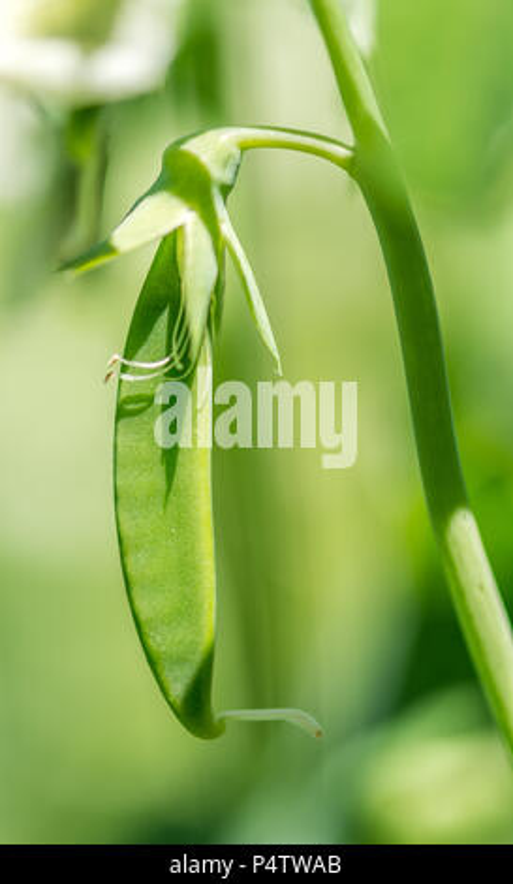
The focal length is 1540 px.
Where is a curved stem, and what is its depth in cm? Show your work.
Location: (295, 143)
Edge pixels: (237, 132), (352, 155)
Span in the image = √((352 − 237)² + (155 − 132)²) = 117 px
Physical span ≈ 1.2 cm
Distance = focal length × physical span / span in the image = 1540 × 1.2 / 117 = 15.8 cm
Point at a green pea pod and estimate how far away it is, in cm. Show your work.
Location: (168, 514)
Edge pixels: (164, 239), (198, 736)
Span in the image = √((198 − 164)² + (736 − 239)²) = 498 px
Physical span ≈ 5.0 cm
Distance = focal length × physical span / span in the image = 1540 × 5.0 / 498 = 15.5 cm
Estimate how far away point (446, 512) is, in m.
0.154
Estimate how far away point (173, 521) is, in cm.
15.4
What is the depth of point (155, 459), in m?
0.155
